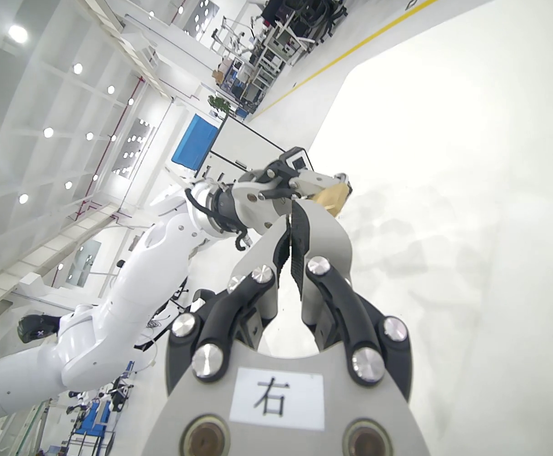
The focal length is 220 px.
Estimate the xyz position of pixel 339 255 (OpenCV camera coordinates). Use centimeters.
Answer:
(2.8, 1.1, 9.2)

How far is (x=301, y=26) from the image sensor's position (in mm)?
3649

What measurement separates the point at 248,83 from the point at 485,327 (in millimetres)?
6208

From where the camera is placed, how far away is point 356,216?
309 mm

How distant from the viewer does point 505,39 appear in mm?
191

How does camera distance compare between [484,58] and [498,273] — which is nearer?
[498,273]

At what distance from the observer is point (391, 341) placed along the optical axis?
67 millimetres

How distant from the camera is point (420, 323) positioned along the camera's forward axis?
194 mm

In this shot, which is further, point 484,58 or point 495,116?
point 484,58

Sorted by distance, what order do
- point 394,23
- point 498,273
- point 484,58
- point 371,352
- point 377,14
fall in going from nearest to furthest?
point 371,352
point 498,273
point 484,58
point 394,23
point 377,14

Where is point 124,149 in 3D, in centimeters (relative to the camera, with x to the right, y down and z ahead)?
(-377.3, -197.4, 520.2)

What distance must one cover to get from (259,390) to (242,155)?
2009 millimetres

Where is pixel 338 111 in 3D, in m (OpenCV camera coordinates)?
(0.142, -0.263, 0.462)

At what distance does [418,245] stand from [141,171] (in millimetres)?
6499

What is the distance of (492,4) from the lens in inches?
8.34

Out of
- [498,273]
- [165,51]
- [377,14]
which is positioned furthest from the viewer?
[165,51]

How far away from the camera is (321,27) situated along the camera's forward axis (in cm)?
357.7

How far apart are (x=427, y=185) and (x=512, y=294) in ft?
0.42

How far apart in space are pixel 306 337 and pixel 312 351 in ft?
0.07

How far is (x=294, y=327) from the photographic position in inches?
13.67

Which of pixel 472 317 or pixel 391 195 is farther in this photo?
pixel 391 195

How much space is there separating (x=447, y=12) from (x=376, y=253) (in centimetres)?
205.3

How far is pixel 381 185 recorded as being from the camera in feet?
0.94
